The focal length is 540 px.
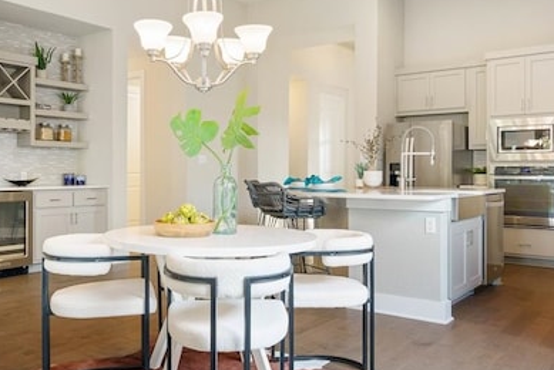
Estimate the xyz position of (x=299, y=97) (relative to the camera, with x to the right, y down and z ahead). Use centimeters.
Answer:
(38, -151, 929)

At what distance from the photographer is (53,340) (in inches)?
128

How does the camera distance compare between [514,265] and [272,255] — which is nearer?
[272,255]

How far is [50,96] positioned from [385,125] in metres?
4.07

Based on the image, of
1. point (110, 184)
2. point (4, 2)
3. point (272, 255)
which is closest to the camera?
point (272, 255)

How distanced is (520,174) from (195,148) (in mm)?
4852

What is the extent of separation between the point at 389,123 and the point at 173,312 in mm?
5407

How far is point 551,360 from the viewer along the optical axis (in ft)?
10.1

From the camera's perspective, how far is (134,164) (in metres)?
8.22

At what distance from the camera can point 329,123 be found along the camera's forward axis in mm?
10000

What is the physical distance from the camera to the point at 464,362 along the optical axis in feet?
9.89

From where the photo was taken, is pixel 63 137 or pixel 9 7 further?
pixel 63 137

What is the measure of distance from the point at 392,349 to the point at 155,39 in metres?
2.32

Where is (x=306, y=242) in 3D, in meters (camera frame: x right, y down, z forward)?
(0.13, 0.26, 2.41)

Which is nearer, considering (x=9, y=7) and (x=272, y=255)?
(x=272, y=255)

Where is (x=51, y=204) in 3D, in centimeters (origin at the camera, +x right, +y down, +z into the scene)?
(-228, 20, 533)

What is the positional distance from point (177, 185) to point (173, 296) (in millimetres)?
4517

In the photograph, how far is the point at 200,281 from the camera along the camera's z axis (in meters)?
1.89

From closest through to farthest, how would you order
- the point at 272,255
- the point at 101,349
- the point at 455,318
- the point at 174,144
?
1. the point at 272,255
2. the point at 101,349
3. the point at 455,318
4. the point at 174,144

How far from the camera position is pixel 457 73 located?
6.81 metres

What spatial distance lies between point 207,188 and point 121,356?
428 centimetres

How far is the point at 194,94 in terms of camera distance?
6.92 m

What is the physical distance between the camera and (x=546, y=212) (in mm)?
6051
